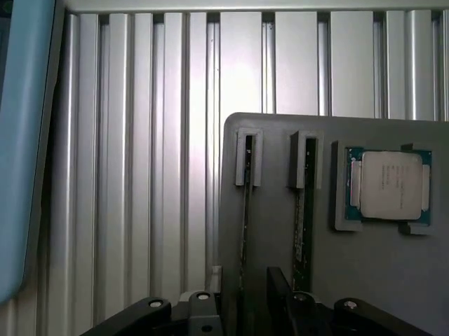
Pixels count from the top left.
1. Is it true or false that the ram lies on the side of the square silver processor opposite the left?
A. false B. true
A. false
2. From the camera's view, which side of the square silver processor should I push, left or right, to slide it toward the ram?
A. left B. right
B. right
